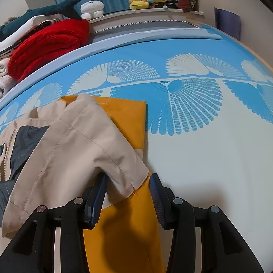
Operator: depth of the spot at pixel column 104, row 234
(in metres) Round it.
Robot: 0.11 m
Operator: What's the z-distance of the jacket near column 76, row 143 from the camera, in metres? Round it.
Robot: 0.12 m
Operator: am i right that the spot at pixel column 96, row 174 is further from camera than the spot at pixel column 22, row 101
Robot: no
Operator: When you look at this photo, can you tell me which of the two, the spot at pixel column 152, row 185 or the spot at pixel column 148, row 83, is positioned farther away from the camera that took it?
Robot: the spot at pixel column 148, row 83
